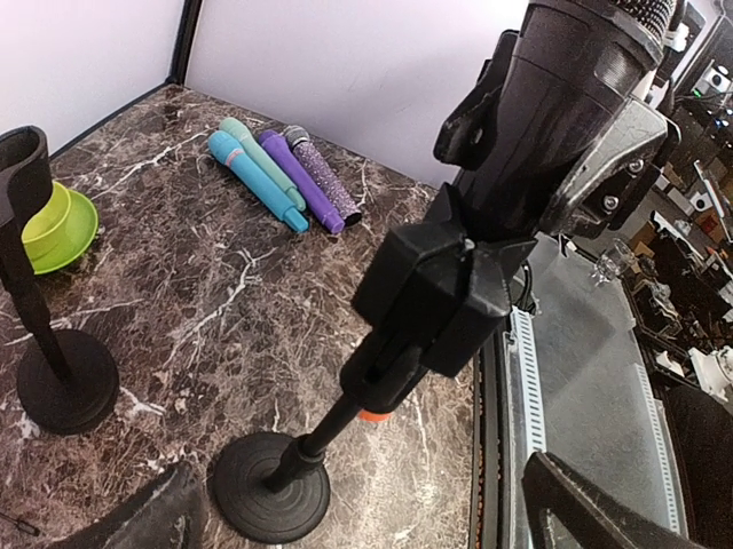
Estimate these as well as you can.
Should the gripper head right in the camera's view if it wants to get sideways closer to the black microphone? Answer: yes
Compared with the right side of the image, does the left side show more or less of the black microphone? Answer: less
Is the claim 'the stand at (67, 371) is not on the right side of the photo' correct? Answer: yes
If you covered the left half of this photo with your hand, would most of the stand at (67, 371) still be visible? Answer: no
